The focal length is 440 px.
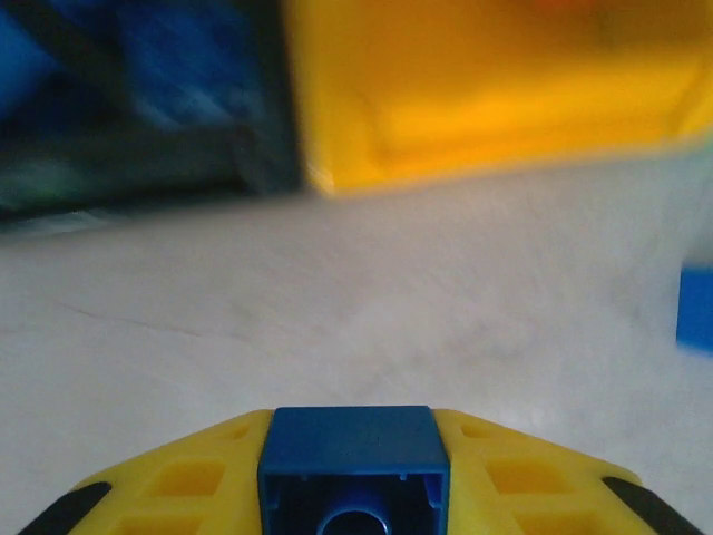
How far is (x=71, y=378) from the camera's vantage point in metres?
0.149

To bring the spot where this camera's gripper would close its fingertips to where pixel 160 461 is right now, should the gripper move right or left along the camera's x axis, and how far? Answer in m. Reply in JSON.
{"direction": "left", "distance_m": 0.031}

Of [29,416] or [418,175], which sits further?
[29,416]

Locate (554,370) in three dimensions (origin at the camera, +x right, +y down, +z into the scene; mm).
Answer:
(79, 39, 167)

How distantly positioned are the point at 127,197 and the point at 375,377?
101 millimetres

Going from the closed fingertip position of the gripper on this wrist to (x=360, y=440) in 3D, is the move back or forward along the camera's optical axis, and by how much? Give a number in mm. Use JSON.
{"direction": "back", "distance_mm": 17}

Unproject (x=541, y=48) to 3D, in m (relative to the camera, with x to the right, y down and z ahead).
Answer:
(0.067, -0.076, 0.150)

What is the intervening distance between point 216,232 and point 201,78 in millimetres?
49

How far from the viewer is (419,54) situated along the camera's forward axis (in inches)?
5.73

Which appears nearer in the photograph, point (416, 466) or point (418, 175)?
point (416, 466)

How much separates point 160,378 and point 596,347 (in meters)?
0.163

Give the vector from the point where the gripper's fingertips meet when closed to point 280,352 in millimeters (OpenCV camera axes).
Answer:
(-26, -5, 63)

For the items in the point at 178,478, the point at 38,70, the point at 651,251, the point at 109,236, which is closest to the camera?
the point at 178,478

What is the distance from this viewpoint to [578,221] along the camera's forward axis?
163mm

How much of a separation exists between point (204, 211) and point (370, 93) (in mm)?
75

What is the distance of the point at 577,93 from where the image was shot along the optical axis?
11.3 cm

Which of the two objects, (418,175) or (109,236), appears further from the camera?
(109,236)

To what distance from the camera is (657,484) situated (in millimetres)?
177

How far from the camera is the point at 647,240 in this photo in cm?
16.7

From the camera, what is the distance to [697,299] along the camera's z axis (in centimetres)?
16.3

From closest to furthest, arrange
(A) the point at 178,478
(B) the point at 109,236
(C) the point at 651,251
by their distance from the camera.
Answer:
(A) the point at 178,478 < (B) the point at 109,236 < (C) the point at 651,251

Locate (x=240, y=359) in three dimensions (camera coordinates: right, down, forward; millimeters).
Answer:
(-39, 32, 154)

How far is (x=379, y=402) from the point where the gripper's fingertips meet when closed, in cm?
7.0

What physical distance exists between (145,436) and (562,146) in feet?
0.542

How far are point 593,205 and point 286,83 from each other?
0.127 m

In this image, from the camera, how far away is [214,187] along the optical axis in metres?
0.117

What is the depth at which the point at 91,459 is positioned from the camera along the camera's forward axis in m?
0.152
